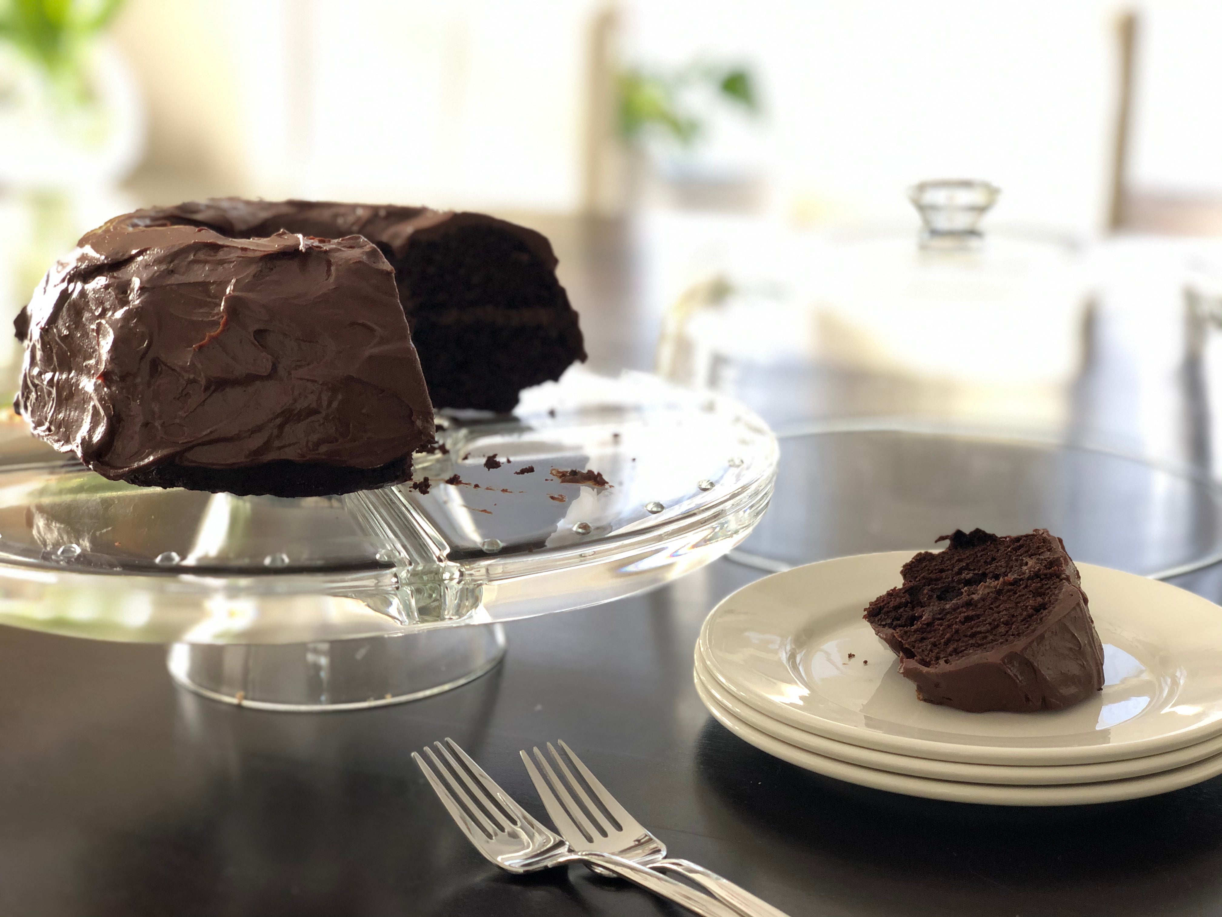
width across the glass lid knob (cm) = 4.5
the cake stand base maximum length (cm) = 13.1
the chocolate cake slice seen at (993, 624) width (real) (cm) = 6.4
length of the chocolate cake seen at (285, 340) (cm) = 21.8
the chocolate cake seen at (285, 340) range from camera (cm) = 75.5
